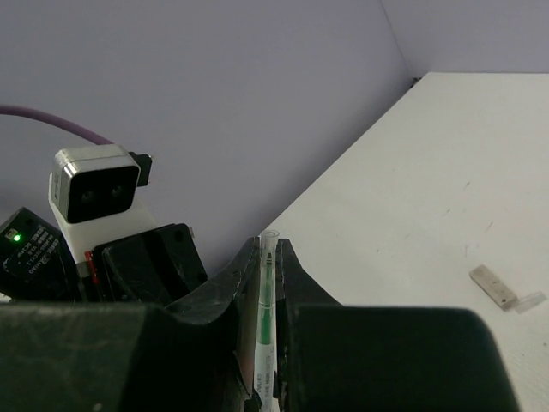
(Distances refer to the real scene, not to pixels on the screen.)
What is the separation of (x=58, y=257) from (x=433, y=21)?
756 mm

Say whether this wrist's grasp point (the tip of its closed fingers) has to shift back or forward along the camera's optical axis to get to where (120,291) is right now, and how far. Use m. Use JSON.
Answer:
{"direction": "forward", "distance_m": 0.042}

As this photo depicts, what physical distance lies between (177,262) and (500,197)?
0.451m

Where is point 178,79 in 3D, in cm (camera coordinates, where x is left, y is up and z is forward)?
(18.7, 22.4, 60.6)

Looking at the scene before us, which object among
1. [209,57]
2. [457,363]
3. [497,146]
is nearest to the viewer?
[457,363]

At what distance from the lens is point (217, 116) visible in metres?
0.659

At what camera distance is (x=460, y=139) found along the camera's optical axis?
58.5cm

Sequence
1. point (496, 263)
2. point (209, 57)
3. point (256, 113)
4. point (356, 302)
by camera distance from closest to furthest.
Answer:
point (496, 263), point (356, 302), point (209, 57), point (256, 113)

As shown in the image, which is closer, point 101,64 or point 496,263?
point 496,263

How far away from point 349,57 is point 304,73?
12.0cm

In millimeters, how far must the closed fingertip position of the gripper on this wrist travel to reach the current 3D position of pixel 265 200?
617

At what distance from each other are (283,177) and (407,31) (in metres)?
0.427

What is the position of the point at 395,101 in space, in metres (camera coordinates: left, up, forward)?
(-0.288, 0.257, 0.848)

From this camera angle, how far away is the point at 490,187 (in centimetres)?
48.6

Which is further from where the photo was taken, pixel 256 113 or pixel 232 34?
pixel 256 113

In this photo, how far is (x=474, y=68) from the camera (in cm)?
67.9

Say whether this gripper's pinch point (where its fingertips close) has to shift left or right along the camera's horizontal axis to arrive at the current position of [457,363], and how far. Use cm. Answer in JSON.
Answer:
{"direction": "right", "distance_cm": 2.2}

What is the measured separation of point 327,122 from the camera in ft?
2.545

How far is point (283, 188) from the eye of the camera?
2.548 feet

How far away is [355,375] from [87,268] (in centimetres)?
20.9

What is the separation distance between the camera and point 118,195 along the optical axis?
0.211 m

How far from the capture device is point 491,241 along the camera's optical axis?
43.2 centimetres

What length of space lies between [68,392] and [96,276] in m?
0.191

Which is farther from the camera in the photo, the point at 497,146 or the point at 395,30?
the point at 395,30

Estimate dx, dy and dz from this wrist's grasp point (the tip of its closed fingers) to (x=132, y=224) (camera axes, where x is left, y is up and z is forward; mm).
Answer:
(93, 5, 73)

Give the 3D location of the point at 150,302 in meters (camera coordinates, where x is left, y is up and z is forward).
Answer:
(0.075, -0.056, 0.190)

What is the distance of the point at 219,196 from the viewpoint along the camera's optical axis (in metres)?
0.712
